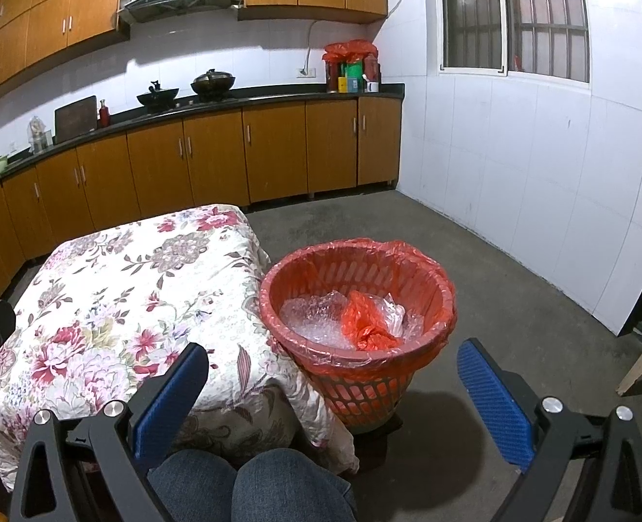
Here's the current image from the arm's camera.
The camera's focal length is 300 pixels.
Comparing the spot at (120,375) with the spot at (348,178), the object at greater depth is the spot at (348,178).
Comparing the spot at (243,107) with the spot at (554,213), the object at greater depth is the spot at (243,107).
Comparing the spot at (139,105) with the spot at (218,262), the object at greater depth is the spot at (139,105).
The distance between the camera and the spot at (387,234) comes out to 1.7 m.
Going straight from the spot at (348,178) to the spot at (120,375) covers 2.1 m.
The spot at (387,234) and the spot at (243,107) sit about 1.2 m from each other.
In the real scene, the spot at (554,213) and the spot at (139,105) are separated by 2.8 m, point to point.
